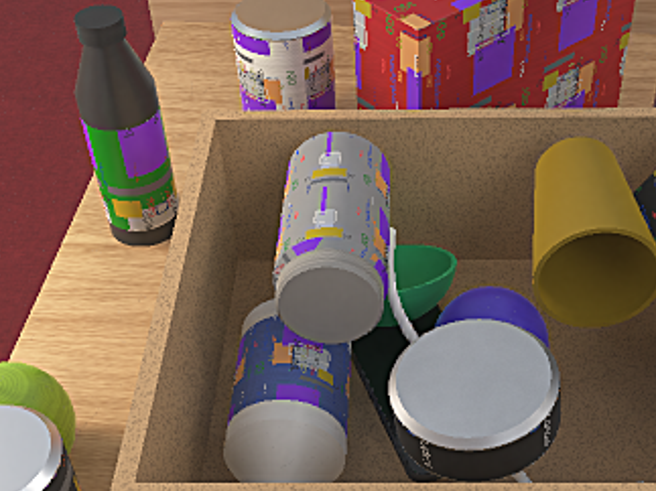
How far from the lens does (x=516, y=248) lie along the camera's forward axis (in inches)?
28.35

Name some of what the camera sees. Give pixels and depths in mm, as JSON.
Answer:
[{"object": "can", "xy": [285, 51], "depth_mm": 770}, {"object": "jar", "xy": [334, 240], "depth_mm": 558}]

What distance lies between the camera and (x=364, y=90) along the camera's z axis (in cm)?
72.5

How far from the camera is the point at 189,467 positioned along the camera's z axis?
56.7cm

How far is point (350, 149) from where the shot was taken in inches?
24.71

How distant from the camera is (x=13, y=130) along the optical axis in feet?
7.503

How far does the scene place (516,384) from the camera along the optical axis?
499 mm
